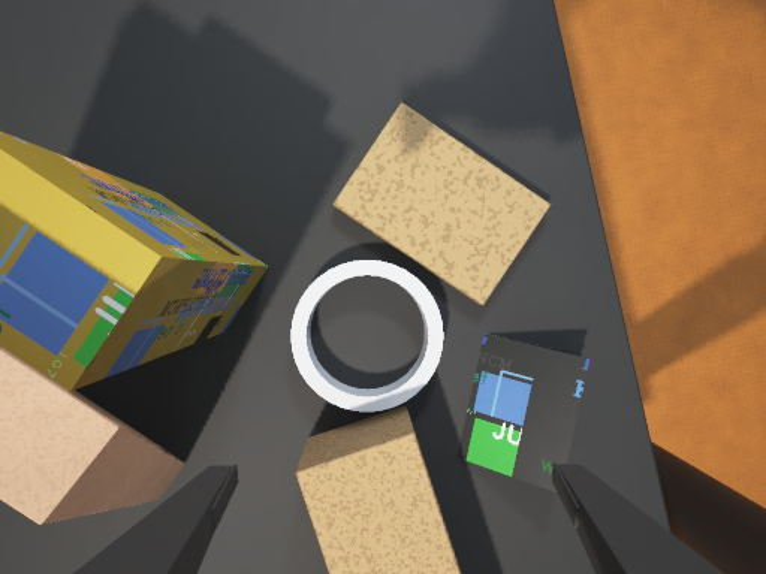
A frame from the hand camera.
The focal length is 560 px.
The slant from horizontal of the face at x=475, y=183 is 0 deg.
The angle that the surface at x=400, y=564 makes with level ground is 0 deg.
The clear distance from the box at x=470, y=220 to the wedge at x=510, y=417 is 2.0 centimeters.
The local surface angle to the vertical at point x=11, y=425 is 66 deg.
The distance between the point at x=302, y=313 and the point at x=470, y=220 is 12.1 centimeters.
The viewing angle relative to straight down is 2 deg.
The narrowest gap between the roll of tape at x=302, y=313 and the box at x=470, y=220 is 0.9 centimeters.
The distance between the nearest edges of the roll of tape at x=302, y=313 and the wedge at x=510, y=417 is 2.9 centimeters.
